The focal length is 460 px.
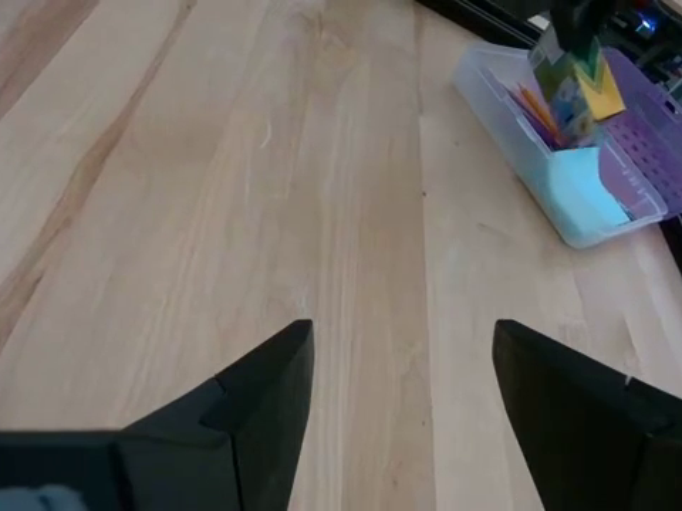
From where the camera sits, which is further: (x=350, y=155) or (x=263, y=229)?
(x=350, y=155)

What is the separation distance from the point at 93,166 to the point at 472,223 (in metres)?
0.242

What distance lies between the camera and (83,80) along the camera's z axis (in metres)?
0.253

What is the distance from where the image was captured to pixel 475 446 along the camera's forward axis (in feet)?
0.766

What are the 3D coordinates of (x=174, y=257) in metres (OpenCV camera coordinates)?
(-0.078, 0.001, 0.220)

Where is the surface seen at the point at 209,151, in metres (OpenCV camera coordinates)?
(-0.074, -0.059, 0.264)

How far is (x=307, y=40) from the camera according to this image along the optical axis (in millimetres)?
369

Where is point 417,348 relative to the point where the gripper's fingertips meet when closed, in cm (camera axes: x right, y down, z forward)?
(2.7, 3.2, 14.3)

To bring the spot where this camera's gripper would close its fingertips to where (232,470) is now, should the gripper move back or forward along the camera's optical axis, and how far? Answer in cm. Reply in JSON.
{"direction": "back", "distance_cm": 5.0}

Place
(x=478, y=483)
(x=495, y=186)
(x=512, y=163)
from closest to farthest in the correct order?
(x=478, y=483) → (x=495, y=186) → (x=512, y=163)

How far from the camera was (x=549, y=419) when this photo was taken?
80 millimetres

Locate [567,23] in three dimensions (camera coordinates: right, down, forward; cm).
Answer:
(18.2, -18.6, 36.1)

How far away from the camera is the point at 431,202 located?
12.83 inches

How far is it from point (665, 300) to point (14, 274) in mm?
471

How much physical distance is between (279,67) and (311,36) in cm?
6.4

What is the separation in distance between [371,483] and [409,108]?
290 mm

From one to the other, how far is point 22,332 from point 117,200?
73 mm

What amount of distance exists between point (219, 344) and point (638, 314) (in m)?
0.337

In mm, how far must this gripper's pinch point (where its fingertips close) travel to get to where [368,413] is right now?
124

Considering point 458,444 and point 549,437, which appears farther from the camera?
point 458,444

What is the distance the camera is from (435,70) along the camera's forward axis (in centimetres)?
43.8

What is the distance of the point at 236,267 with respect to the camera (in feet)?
0.758

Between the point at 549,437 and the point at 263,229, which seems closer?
the point at 549,437

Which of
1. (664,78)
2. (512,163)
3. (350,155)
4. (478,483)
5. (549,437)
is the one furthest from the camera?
(664,78)

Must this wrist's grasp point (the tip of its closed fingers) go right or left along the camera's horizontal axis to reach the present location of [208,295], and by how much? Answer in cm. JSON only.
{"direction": "left", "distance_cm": 7.6}

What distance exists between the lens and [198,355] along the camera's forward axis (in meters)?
0.200

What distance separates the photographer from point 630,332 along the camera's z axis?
1.137 ft
